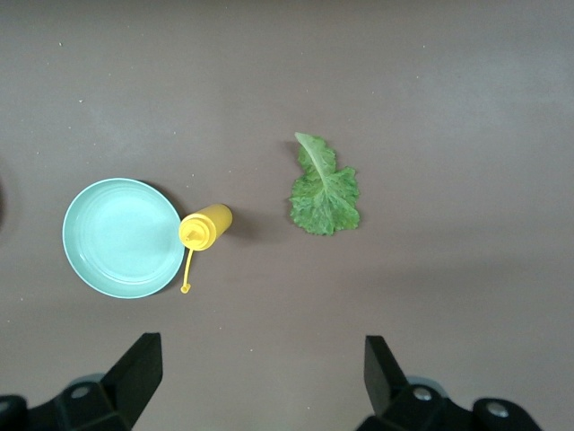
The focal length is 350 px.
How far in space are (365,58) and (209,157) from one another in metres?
0.289

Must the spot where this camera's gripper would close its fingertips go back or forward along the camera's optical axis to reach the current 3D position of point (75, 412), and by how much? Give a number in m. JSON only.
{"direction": "back", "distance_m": 0.067}

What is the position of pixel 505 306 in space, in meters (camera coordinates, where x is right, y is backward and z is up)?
(0.371, -0.590, -0.154)

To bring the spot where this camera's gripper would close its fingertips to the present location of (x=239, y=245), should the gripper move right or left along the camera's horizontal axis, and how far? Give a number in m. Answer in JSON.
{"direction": "left", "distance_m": 0.072}

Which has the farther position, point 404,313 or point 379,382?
point 404,313

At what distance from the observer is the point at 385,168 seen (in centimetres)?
55.9

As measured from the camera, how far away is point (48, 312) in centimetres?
60.2

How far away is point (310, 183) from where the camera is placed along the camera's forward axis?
1.821ft

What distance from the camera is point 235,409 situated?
627mm

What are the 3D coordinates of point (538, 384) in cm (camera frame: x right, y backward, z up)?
(44.2, -61.1, -29.8)

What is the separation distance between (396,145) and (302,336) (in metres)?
0.358

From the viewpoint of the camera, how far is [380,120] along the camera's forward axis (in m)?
0.548

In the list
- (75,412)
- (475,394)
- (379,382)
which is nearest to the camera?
(75,412)

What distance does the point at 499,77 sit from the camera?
535mm

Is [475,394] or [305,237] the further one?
[475,394]

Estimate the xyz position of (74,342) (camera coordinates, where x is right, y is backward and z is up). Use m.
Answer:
(-0.381, -0.610, -0.223)

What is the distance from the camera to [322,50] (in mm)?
532

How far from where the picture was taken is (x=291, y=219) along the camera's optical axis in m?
0.574

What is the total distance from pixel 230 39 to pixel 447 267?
1.666ft

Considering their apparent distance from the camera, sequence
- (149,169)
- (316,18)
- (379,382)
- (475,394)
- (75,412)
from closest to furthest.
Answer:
(75,412), (379,382), (316,18), (149,169), (475,394)

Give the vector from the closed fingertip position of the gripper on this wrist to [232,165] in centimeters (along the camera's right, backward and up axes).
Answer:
(-8.1, -39.7, 14.3)

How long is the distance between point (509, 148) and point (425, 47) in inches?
8.27

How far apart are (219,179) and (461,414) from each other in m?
0.505

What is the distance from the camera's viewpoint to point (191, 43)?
532 mm

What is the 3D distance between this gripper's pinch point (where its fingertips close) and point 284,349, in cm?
47.7

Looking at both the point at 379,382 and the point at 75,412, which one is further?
the point at 379,382

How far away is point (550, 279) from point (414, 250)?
23.8 cm
